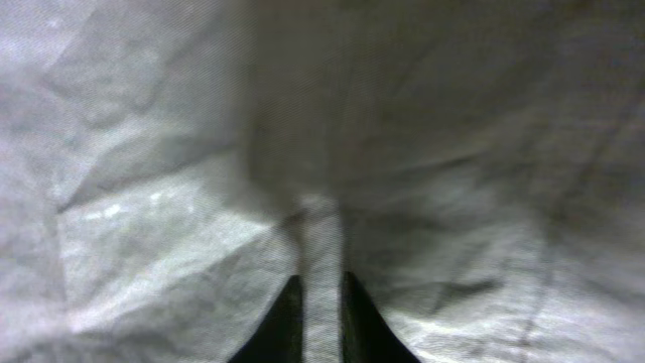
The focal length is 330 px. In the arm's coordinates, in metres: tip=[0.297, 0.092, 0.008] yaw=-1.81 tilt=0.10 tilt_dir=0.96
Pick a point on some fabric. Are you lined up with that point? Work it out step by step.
Fabric: pixel (254, 141)
Where the gripper would land: (324, 261)
Offset right in the picture ≈ -0.022 m
Offset up in the picture ≈ 0.042 m
Picture right, in the arm's axes = (cos(yaw), sin(yaw)) = (cos(-1.81), sin(-1.81)) = (-0.237, -0.972)
Picture up, in the arm's axes = (-sin(yaw), cos(yaw)) = (0.972, -0.237)
Move = offset right × picture right + offset up × picture up = -0.022 × (-0.237, -0.972) + 0.042 × (0.972, -0.237) = (0.046, 0.011) m
New position = tip + move = (0.297, 0.092) + (0.046, 0.011) = (0.343, 0.103) m
Length of the move = √(0.046² + 0.011²) = 0.047 m
Lined up (within 0.02 m)? 0.047 ≥ 0.02, so no
